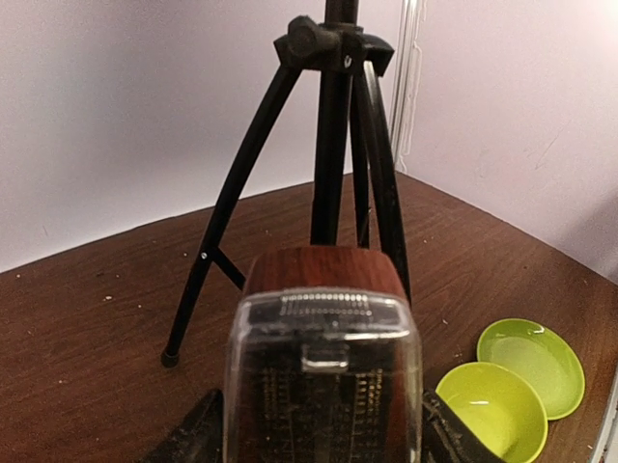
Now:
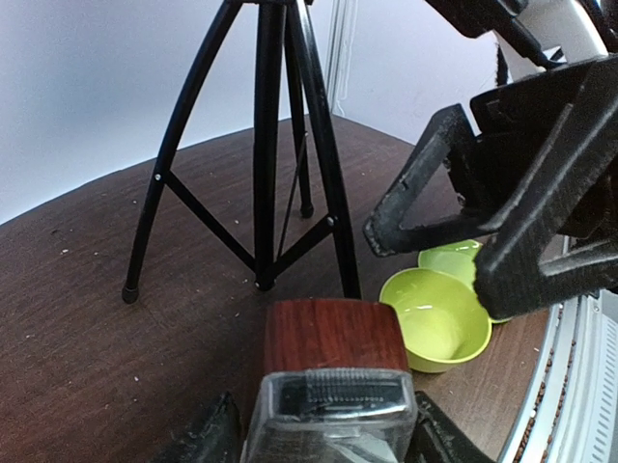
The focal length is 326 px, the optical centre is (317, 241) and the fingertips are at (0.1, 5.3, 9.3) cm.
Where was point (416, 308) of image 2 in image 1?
[472, 403]
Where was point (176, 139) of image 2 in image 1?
[230, 205]
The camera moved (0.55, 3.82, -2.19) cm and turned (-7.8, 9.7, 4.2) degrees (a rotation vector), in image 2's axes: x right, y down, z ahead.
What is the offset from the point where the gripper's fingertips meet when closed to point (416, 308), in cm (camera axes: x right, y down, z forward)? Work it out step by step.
Match in image 1: (472, 403)
Lens distortion: too large to triangulate
Depth by eye ≈ 33.1 cm
Right of the camera ≈ 10.6 cm
Down from the camera ≈ 7.1 cm
Offset = (right, down, depth) − fingertips = (10.6, 7.1, 33.1) − (0.1, 5.3, 9.3) = (10.5, 1.8, 23.8) cm
Between the fingers? no
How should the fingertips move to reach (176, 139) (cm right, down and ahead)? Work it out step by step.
Match in image 1: (230, 205)
Lens distortion: too large to triangulate
Depth by eye ≈ 22.1 cm
Right of the camera ≈ -10.6 cm
Down from the camera ≈ -7.7 cm
Offset = (right, down, depth) − fingertips = (-10.6, -7.7, 22.1) − (0.1, 5.3, 9.3) = (-10.7, -13.0, 12.8) cm
Between the fingers? no
